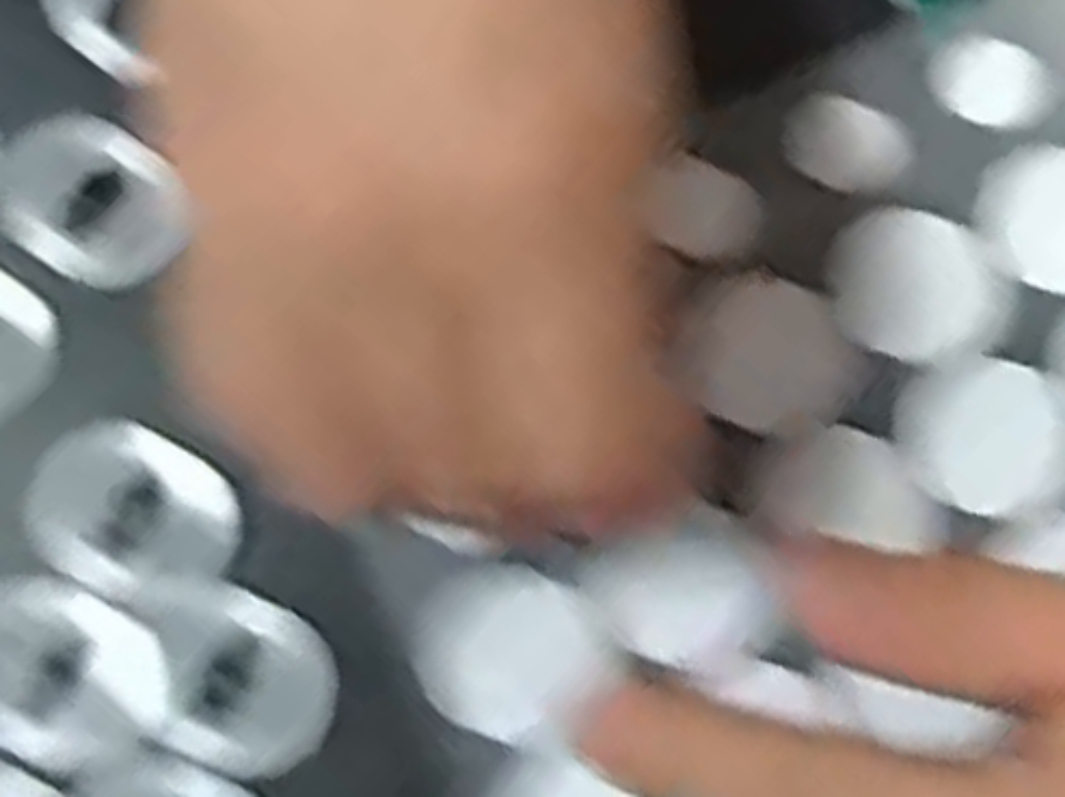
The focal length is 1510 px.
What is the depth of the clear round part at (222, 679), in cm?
26.3
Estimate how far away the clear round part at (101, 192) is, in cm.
28.4
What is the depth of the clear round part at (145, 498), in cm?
26.6
